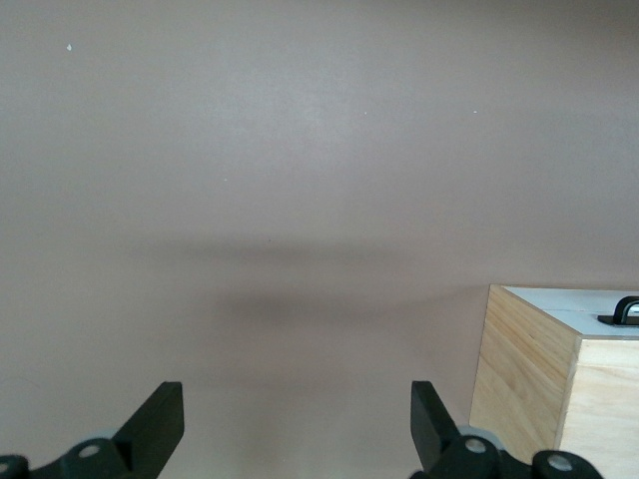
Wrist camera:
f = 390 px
1. Would the point at 111,247 be more than 37 cm from the camera in this shot?
A) Yes
B) No
A
2. Say the depth of the point at 202,224.
A) 96.6 cm
B) 57.2 cm
B
3. quick q: the point at 222,448 under 49 cm from the cam?
A) No
B) Yes
A
4. Depth estimate for the point at 35,292, please.
A) 57.7 cm
B) 253.4 cm
C) 120.9 cm
D) 531.1 cm
A
5. the depth at the point at 342,144?
A) 56.1 cm
B) 26.7 cm
A
6. How far away does the point at 389,323 sit from the point where this was shot?
A) 107.6 cm
B) 36.3 cm
C) 62.5 cm
D) 21.1 cm
C
